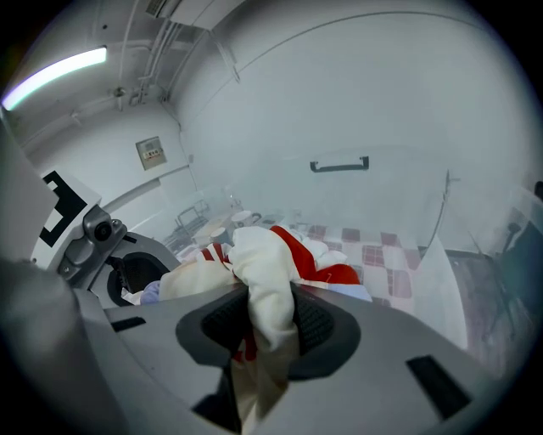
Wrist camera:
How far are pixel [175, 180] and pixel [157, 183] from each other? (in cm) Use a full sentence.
Between pixel [175, 180] and pixel [157, 183], the distance is 34.5cm.
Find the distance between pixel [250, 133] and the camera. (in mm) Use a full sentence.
Pixel [250, 133] appears at a camera distance of 1266mm.
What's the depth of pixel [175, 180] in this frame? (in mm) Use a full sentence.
Seen from the camera, pixel [175, 180] lies at a depth of 2092mm.
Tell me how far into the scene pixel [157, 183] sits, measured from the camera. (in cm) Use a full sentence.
From the viewpoint of this photo, pixel [157, 183] is 184.7cm away.
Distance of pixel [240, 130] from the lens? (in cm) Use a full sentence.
The distance between the lens and pixel [240, 130] is 130.9cm.
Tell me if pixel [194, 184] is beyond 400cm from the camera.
no
